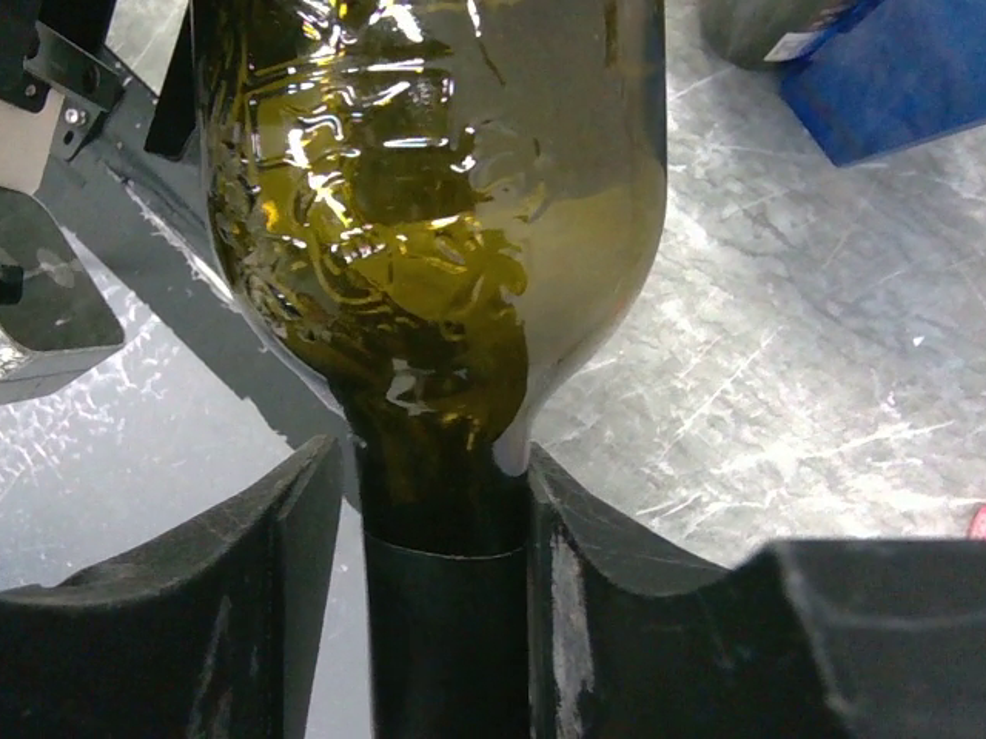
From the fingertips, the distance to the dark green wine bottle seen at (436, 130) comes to 3.0 in.
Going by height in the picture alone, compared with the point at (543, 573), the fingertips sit higher.
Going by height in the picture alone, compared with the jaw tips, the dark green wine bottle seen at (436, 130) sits higher.
